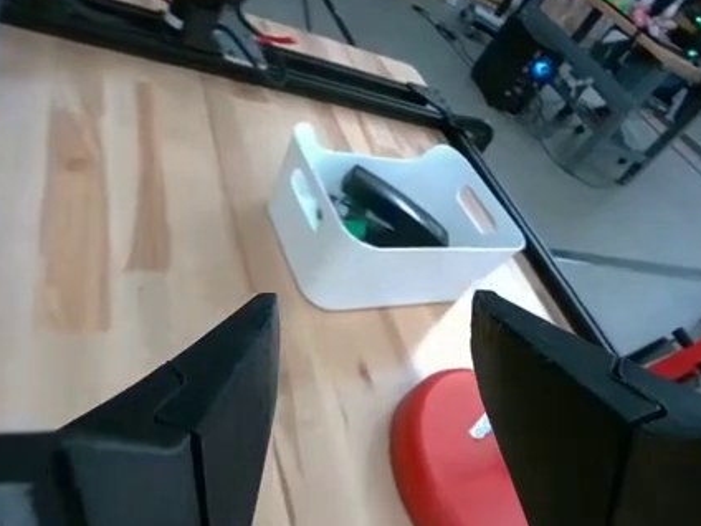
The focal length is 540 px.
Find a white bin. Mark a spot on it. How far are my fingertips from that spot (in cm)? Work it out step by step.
Where the fingertips would meet: at (388, 322), depth ≈ 10.9 cm
White bin: at (356, 275), depth ≈ 39.1 cm
Forward = object depth − fingertip depth = 39.1 − 10.9 = 28.2 cm
Right of the fingertips ≈ 0.4 cm
Down from the fingertips ≈ 1.4 cm
Total distance = √(forward² + right² + down²) = √(28.2² + 0.4² + 1.4²) = 28.2 cm
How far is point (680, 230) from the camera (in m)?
3.508
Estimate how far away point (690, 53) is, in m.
3.131
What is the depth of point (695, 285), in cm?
298.8
